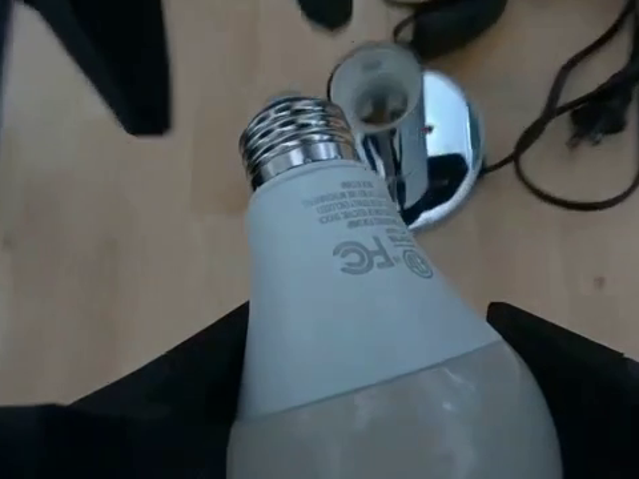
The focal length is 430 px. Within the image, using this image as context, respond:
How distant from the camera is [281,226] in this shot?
0.08 meters

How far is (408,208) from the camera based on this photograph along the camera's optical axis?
0.23 m

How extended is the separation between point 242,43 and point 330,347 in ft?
0.87

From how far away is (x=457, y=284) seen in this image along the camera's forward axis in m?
0.22

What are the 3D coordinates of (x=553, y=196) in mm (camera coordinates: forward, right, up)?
(219, 121, 22)

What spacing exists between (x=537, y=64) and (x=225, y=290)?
216 millimetres

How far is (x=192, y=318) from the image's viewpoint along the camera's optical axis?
0.26 m

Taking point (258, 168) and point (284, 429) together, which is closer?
point (284, 429)

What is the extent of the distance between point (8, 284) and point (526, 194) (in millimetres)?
326

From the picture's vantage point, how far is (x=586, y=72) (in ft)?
0.74

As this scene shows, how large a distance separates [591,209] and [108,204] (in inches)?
11.15

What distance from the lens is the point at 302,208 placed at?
7.9 cm

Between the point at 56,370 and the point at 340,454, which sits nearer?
the point at 340,454

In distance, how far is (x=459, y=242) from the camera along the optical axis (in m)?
0.23

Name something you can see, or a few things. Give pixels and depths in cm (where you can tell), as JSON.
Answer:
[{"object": "white lightbulb", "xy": [360, 306], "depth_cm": 6.6}, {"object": "black cord", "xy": [599, 107]}]

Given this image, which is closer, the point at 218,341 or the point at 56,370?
the point at 218,341

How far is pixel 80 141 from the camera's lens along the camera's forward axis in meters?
0.30

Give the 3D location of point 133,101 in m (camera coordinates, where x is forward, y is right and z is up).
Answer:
(0.096, -0.041, 0.030)
